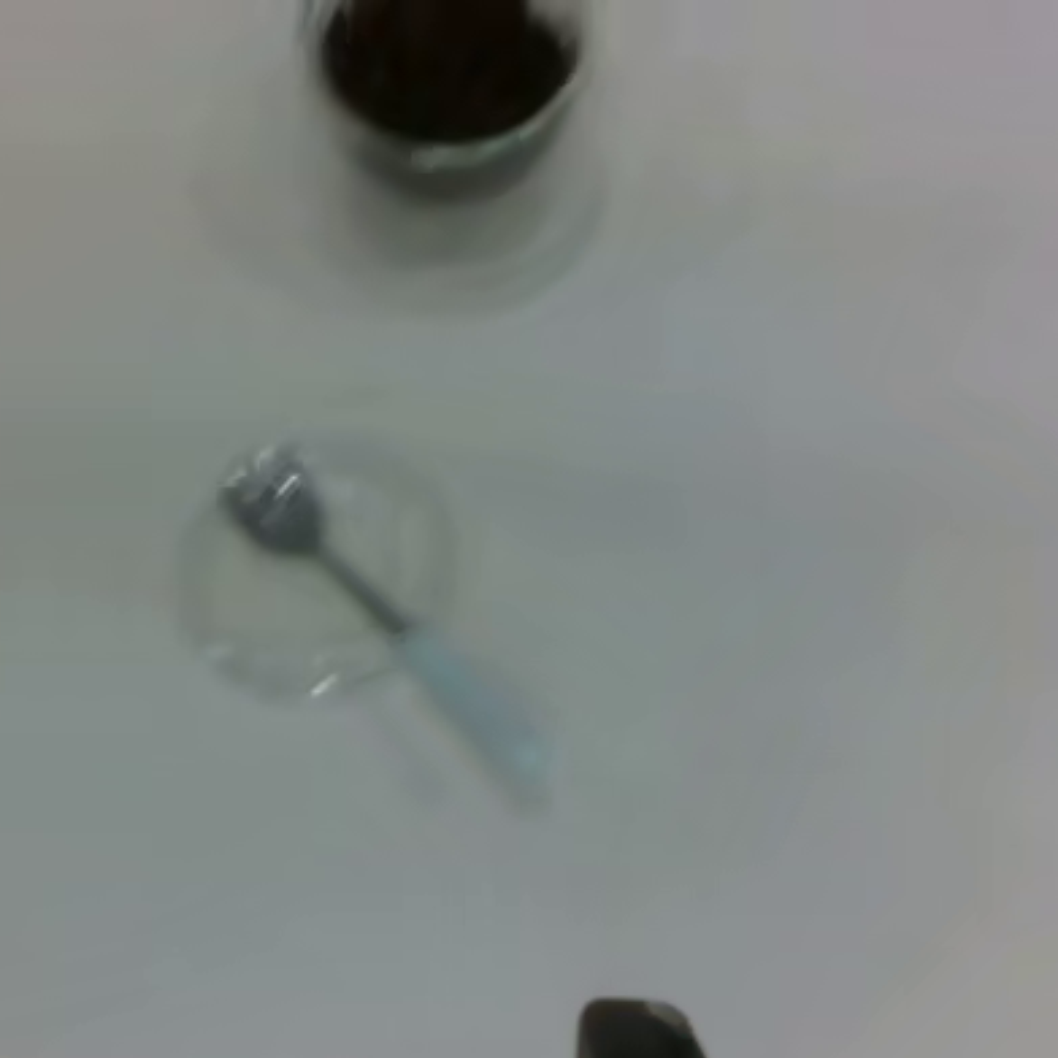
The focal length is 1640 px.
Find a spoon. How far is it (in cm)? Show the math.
Pixel: (271, 499)
Edge pixels: (244, 463), (536, 793)
Span in the image = √((536 − 244)² + (793 − 463)²) = 441 px
Physical span ≈ 14.2 cm
Depth = focal length × physical span / span in the image = 1640 × 14.2 / 441 = 52.8 cm
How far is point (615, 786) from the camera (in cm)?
48.8
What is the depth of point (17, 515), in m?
0.532
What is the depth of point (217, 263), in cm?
55.6
